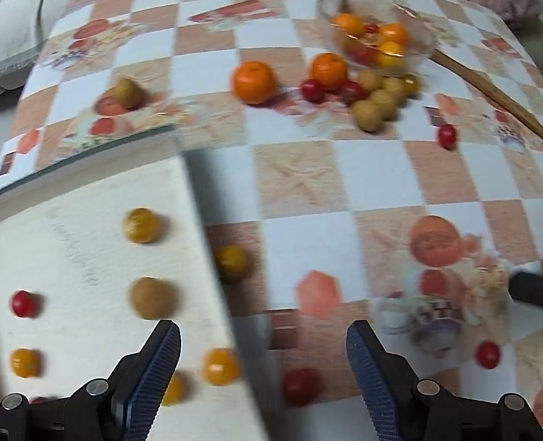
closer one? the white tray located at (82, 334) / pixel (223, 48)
Of the two, the white tray located at (82, 334) and pixel (223, 48), the one nearest the camera is the white tray located at (82, 334).
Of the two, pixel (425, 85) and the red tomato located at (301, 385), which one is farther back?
Of pixel (425, 85) and the red tomato located at (301, 385), the more remote from the camera is pixel (425, 85).
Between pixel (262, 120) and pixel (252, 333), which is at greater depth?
Of the two, pixel (262, 120) and pixel (252, 333), the farther is pixel (262, 120).
